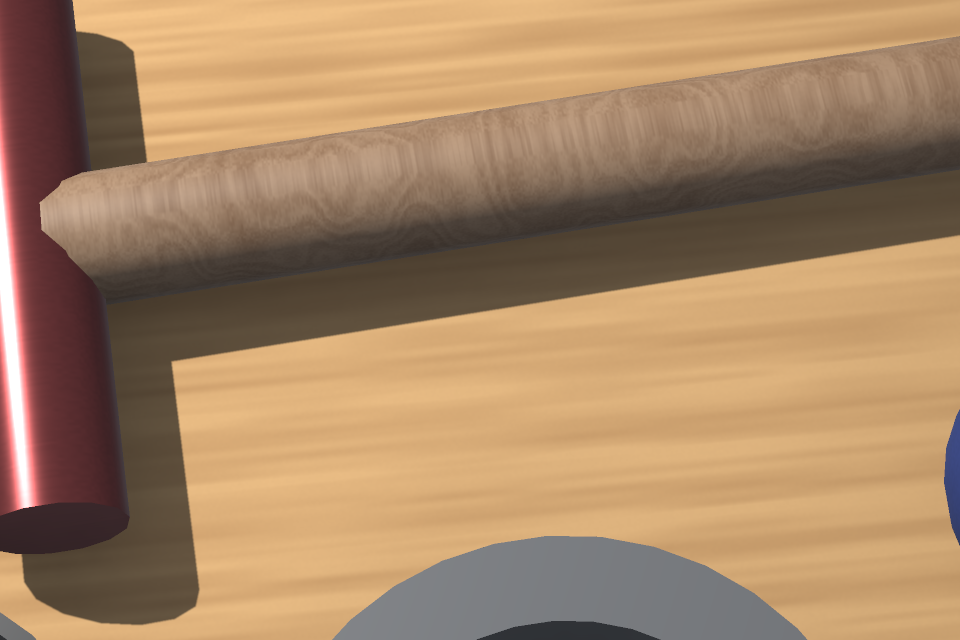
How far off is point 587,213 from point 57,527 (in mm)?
112

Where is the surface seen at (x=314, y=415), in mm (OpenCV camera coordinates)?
(-31, 18, 410)

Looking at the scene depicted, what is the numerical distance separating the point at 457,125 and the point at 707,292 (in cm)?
5.8

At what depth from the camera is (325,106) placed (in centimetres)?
43.5

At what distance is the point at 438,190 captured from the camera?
0.40 m

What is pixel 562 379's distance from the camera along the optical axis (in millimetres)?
412

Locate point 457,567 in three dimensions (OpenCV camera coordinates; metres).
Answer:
(-0.004, 0.042, 0.373)

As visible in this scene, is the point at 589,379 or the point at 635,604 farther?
the point at 589,379

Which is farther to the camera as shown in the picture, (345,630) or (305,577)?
(305,577)

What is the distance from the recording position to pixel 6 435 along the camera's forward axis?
1.253 feet

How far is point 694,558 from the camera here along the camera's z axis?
0.40 meters

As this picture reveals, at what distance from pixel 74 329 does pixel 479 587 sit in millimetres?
86

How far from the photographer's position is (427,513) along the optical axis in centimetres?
40.2

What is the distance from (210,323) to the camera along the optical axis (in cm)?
41.8

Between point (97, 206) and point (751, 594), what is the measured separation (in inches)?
5.35

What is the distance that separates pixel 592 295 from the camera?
0.42 meters

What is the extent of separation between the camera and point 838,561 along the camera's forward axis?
398mm

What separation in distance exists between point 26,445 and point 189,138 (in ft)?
0.27

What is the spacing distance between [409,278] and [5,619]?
10.3 cm

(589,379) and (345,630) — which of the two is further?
(589,379)

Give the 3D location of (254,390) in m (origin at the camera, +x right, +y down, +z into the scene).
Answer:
(-0.042, 0.013, 0.412)
